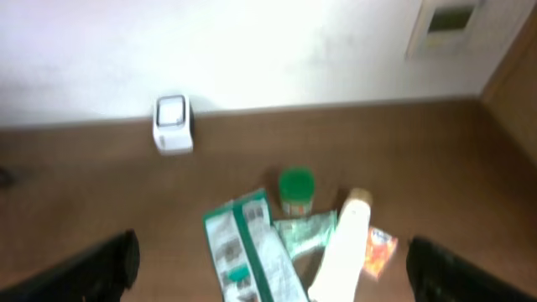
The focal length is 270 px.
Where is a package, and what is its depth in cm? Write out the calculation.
Position in the image: (258, 278)
Endpoints: (217, 272), (283, 245)
Size in the image = √((283 − 217)² + (272 − 245)²) = 71 px
Physical size ≈ 13.0 cm
Distance = focal length × physical size ÷ size in the image = 270 × 13.0 ÷ 71 = 49.4 cm
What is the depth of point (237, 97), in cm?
73.9
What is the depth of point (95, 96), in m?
0.732
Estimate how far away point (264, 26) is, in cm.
59.3
